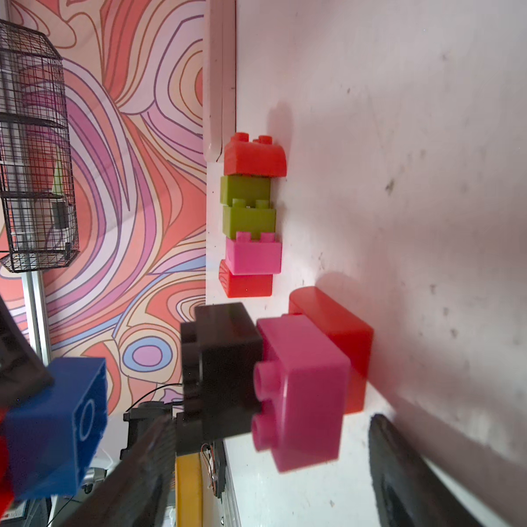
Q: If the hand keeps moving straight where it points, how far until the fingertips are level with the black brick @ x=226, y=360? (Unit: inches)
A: approximately 0.4 inches
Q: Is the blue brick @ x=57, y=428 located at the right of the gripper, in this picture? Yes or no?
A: no
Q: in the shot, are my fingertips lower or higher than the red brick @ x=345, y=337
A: lower
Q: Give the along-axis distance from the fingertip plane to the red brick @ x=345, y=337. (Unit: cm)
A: approximately 2.0 centimetres
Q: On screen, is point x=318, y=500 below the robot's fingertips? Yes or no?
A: yes
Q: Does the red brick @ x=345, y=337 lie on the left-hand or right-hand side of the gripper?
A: right
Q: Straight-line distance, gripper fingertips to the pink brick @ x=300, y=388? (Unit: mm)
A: approximately 22 millimetres
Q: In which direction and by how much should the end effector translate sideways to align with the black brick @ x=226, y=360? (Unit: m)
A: 0.016 metres left
